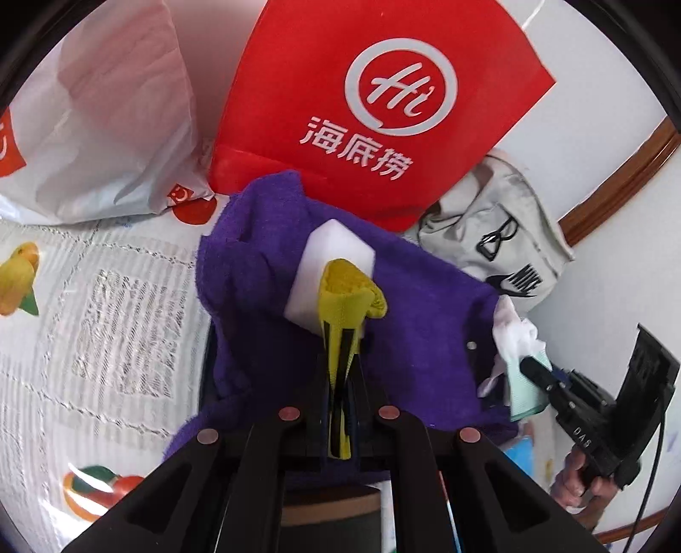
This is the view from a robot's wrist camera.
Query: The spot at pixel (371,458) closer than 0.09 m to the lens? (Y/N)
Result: Y
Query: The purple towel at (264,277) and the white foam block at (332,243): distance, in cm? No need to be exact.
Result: 5 cm
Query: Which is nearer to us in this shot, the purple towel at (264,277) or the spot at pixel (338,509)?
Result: The spot at pixel (338,509)
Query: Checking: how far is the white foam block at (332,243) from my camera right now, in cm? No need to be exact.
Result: 18 cm
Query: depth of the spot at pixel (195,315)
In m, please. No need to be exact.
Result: 0.16 m
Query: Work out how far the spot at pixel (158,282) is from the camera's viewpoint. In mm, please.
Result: 154 mm
